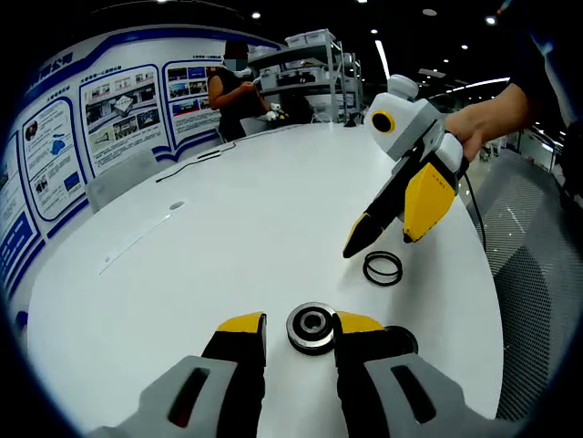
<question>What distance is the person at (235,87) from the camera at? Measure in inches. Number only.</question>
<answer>46.7</answer>
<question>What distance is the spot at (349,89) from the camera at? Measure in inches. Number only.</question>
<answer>106.4</answer>
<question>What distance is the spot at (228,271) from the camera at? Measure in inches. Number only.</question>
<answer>8.4</answer>
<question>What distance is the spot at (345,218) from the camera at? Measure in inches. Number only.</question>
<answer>11.0</answer>
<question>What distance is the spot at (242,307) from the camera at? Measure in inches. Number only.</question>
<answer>6.7</answer>
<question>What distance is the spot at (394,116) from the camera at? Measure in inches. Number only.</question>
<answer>5.9</answer>
